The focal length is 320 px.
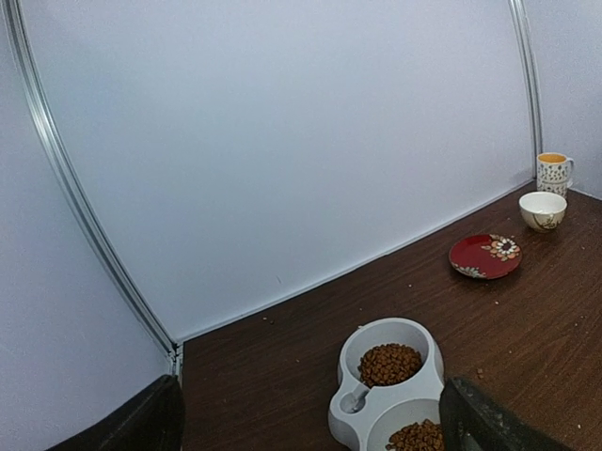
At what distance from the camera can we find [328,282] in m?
0.707

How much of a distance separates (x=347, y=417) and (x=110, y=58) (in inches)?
28.01

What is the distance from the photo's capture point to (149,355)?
57.8 centimetres

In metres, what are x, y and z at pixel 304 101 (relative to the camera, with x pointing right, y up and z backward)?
(-0.010, 0.268, -0.593)

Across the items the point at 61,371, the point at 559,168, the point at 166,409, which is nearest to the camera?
the point at 166,409

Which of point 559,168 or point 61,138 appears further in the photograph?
point 559,168

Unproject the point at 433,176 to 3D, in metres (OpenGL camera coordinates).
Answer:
(0.306, 0.146, -0.734)

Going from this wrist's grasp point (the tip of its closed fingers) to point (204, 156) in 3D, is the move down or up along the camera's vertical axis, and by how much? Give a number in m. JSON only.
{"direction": "up", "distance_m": 0.205}

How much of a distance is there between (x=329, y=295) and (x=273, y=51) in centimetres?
51.4

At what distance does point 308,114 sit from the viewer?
1.986 ft

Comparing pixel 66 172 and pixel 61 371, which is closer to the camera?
pixel 61 371

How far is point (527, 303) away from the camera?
1.486 ft

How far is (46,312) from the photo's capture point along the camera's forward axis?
32.5 cm

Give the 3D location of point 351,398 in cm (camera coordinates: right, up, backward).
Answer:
(5.5, -21.7, -37.9)

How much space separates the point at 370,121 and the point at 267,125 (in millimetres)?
222

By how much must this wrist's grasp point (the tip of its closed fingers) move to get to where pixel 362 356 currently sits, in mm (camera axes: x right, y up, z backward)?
(82, -138, -375)

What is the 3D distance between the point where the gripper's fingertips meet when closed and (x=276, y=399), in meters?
0.425

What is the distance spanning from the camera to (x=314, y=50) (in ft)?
1.846

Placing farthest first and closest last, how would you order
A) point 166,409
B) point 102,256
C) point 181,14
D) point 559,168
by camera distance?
point 559,168 > point 102,256 > point 181,14 > point 166,409

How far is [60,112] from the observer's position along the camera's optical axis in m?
0.455

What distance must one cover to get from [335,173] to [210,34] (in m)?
0.386

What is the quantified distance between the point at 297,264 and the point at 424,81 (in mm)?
522

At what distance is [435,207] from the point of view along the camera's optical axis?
0.766 metres

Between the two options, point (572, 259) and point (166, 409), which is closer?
point (166, 409)

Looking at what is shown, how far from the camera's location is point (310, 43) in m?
0.556

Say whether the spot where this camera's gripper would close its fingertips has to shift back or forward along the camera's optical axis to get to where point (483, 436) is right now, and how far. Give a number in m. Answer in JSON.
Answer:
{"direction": "back", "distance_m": 0.030}

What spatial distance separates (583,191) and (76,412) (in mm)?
1241
